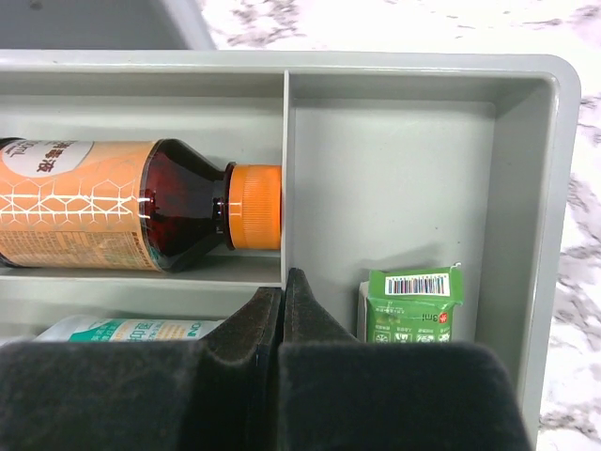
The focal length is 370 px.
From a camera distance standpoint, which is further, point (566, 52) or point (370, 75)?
point (566, 52)

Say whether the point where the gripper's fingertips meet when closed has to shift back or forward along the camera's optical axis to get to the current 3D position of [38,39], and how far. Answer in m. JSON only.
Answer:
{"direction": "forward", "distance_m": 0.120}

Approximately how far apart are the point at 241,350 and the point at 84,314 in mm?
116

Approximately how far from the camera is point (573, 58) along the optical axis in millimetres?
340

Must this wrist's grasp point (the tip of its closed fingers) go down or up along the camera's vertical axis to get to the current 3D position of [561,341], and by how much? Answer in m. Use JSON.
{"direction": "down", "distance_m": 0.087}

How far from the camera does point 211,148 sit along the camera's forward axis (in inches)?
5.80

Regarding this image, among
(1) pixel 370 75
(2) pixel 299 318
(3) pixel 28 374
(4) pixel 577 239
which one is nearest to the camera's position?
(3) pixel 28 374

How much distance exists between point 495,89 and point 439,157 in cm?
3.0

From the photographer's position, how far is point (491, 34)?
348 millimetres

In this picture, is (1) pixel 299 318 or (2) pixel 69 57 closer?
(1) pixel 299 318

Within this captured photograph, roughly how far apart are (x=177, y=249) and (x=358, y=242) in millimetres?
72

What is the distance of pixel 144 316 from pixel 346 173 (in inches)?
4.00

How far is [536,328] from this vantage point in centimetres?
12.3

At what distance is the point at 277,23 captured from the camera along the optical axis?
368 mm

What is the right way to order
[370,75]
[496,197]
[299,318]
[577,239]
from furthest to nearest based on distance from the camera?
[577,239], [496,197], [370,75], [299,318]

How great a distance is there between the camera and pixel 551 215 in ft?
0.387

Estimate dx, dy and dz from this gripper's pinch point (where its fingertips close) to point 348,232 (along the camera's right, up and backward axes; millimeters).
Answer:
(25, 18, -2)

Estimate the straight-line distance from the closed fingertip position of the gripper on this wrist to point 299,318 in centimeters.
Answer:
5.8

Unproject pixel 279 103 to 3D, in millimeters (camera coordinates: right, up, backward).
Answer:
(-9, 47, -141)

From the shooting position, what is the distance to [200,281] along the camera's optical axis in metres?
0.119

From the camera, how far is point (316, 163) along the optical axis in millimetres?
147

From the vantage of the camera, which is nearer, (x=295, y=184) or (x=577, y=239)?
(x=295, y=184)

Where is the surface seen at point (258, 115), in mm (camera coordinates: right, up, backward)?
(-17, 43, -142)

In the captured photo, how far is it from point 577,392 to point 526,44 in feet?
1.078

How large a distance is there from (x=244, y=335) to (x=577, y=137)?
0.388 metres

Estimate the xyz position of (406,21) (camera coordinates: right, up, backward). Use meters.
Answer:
(0.100, 0.201, -0.355)

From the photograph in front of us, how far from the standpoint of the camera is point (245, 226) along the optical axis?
0.370ft
